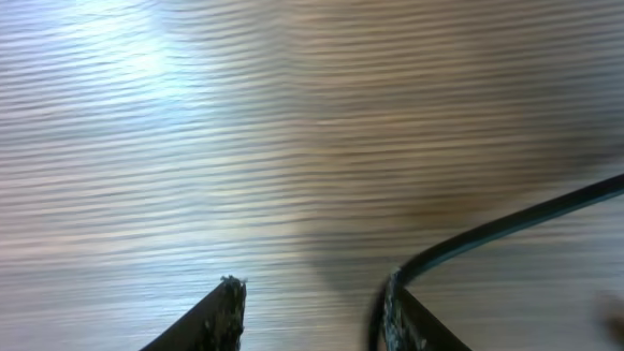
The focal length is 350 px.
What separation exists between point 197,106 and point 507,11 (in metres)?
0.101

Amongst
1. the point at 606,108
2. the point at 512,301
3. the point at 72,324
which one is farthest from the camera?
the point at 72,324

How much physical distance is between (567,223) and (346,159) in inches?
3.16

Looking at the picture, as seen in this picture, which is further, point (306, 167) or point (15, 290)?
point (15, 290)

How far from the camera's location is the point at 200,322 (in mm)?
68

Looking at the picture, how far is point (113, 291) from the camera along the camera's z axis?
0.144m

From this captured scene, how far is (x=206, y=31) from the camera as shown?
11.0 cm

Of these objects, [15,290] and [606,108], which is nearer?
[606,108]

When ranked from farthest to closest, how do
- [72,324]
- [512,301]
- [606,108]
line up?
[72,324]
[512,301]
[606,108]

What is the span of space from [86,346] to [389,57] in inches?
6.88

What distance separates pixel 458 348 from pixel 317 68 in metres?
0.085

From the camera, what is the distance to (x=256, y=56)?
0.363 feet

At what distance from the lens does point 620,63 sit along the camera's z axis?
10.2cm

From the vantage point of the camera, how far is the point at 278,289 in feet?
0.449

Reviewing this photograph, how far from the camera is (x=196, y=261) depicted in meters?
0.136

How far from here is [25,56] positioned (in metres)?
0.117

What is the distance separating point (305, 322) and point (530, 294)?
0.285ft

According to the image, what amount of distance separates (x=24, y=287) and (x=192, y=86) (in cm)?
11.7

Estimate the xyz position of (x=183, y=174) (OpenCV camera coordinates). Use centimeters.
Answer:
(-4.6, 0.0, 12.5)

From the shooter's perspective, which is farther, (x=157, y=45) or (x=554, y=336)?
(x=554, y=336)

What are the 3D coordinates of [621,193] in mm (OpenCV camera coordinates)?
(104, 6, 114)

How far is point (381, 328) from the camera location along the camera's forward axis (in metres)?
0.139

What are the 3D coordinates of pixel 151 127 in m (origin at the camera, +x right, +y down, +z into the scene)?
(-0.055, -0.017, 0.121)
